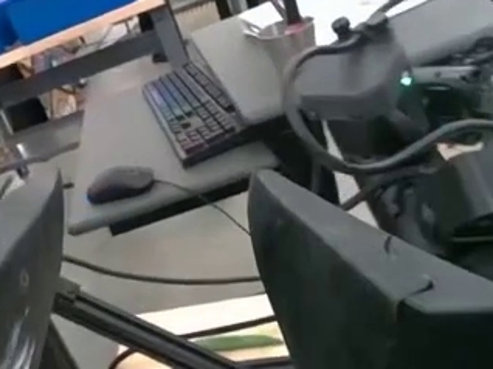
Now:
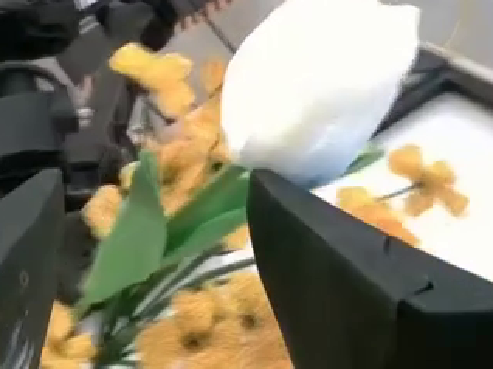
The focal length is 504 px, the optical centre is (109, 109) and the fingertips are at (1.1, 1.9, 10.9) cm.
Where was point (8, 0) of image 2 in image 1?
[443, 77]
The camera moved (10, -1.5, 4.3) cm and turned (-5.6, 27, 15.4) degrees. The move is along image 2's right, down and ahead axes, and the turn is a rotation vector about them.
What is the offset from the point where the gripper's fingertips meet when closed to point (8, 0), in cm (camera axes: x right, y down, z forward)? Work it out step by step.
Match in image 1: (443, 77)
Lens distortion: small
Without the rotation = (443, 77) rotated by (5.6, -27, -15.4) degrees = (149, -10)
Shift in x = 149 - 8 = 141 px
Pixels from centre = 149 - 109 = 40 px
Depth = (focal length × move right - pixels from centre × move ahead) / shift = (504 × 10 - 40 × 4.3) / 141 = (5040 - 172) / 141 = 4868 / 141 = 34.5 cm
Right of the camera = (x - centre x) × depth / focal length = (8 - 109) × 34.5 / 504 = -6.9 cm
Down from the camera = (y - centre y) × depth / focal length = (0 - 109) × 34.5 / 504 = -7.5 cm
Offset = (right, down, depth) - fingertips = (-6.9, -7.5, 34.5) - (1.1, 1.9, 10.9) = (-8.0, -9.4, 23.6) cm
If I closed now, would that point be between the fingertips? no
